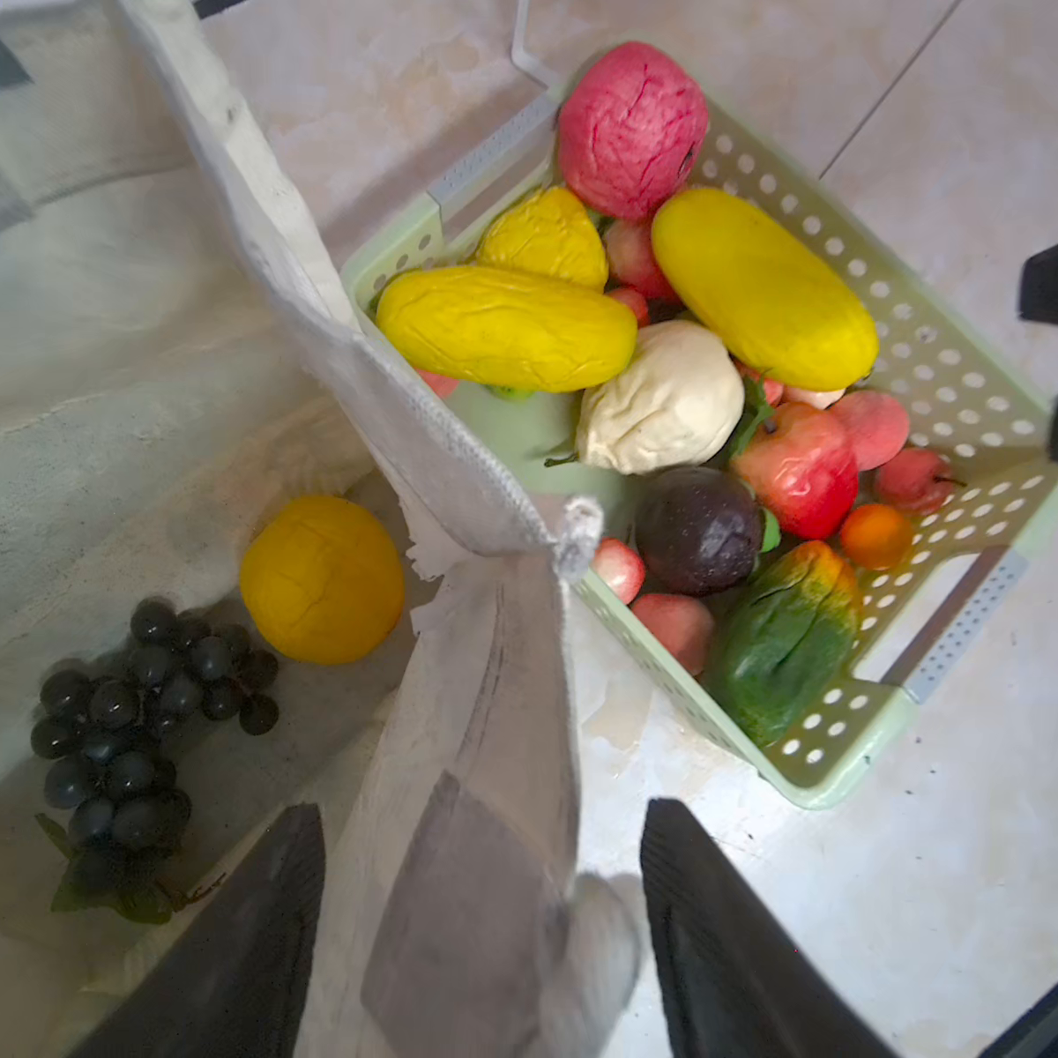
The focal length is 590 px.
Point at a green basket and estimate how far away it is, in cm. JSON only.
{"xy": [976, 413], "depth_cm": 29.3}
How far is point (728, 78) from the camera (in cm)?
39.9
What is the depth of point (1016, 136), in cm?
40.0
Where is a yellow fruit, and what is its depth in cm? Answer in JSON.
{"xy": [318, 570], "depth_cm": 25.5}
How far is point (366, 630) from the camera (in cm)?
25.6
